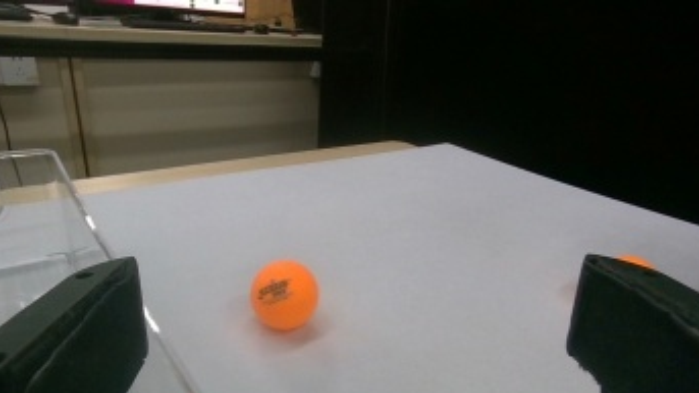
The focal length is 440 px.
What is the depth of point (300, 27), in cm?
201.1
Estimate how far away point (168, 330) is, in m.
0.26
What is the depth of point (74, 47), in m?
1.24
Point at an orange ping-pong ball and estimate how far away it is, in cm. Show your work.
Position in the image: (284, 294)
Edges: (284, 261), (284, 330)
Size in the image = 330 − 261 = 69 px
True size ≈ 3.9 cm
Depth = focal length × true size ÷ size in the image = 440 × 3.9 ÷ 69 = 24.9 cm
